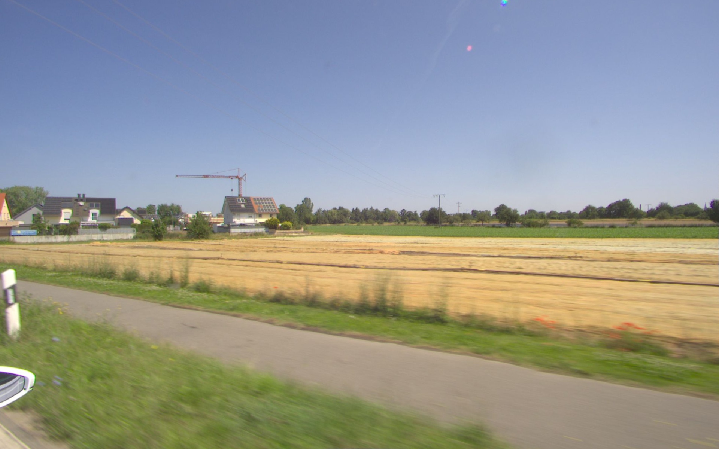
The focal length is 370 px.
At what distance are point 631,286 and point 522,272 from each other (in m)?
4.49

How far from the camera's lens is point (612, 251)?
2995 centimetres

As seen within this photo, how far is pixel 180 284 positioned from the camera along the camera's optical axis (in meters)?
12.2

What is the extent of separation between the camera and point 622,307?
9445mm

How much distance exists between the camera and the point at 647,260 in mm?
22752

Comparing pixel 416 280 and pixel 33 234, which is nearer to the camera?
pixel 416 280

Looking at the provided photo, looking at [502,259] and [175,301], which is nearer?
[175,301]

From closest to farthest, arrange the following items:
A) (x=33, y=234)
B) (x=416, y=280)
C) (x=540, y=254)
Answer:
(x=416, y=280) < (x=540, y=254) < (x=33, y=234)

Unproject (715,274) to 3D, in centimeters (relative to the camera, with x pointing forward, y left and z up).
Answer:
(1536, -1485, -174)

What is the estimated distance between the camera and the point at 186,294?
34.9 feet

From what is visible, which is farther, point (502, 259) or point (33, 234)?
point (33, 234)

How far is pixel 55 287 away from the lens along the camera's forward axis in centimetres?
1270

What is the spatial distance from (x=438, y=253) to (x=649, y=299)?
65.4ft

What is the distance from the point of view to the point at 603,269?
56.3 ft

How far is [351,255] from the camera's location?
2871 cm

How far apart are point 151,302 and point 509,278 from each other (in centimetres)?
1244

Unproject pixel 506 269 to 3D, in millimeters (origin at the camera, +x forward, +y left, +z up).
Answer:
(17761, -7052, -1765)

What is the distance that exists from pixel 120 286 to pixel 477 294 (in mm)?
11600

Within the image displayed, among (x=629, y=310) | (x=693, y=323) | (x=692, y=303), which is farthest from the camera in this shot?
(x=692, y=303)

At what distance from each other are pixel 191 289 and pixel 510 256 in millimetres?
22662

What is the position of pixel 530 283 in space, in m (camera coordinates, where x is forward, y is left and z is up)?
(13.59, -6.32, -1.84)

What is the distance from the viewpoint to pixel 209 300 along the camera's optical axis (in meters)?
9.89

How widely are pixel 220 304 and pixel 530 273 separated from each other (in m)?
12.5
